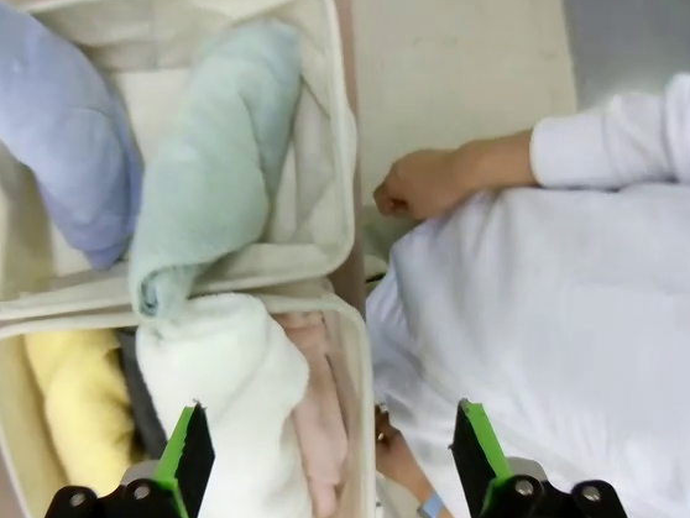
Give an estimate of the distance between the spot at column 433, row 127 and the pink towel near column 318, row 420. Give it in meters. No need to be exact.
1.20
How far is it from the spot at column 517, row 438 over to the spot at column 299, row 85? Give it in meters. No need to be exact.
0.34
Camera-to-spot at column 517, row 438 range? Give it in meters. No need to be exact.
0.30
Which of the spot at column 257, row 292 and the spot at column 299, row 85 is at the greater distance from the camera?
spot at column 299, row 85
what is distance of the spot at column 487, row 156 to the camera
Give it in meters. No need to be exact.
0.41
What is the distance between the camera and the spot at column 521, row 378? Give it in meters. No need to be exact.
0.30
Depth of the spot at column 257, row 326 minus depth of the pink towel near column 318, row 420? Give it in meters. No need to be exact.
-0.05
